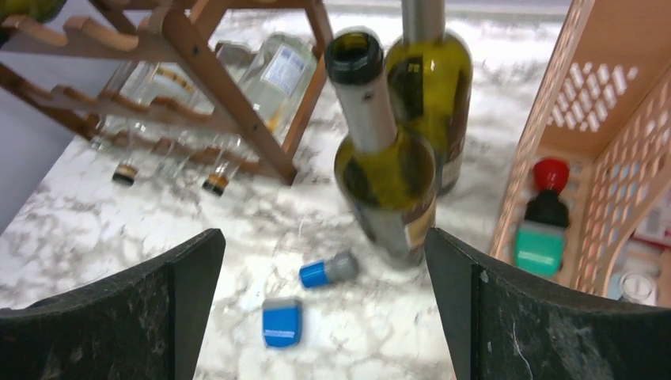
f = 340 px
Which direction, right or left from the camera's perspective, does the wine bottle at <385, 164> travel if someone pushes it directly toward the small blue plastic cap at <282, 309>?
Left
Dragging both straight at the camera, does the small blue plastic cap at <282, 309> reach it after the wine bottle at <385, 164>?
Yes
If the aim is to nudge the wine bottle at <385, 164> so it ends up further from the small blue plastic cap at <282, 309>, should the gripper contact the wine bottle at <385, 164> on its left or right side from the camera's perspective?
Left
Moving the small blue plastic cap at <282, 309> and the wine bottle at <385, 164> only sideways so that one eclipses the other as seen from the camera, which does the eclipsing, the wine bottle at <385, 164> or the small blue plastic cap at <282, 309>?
The wine bottle
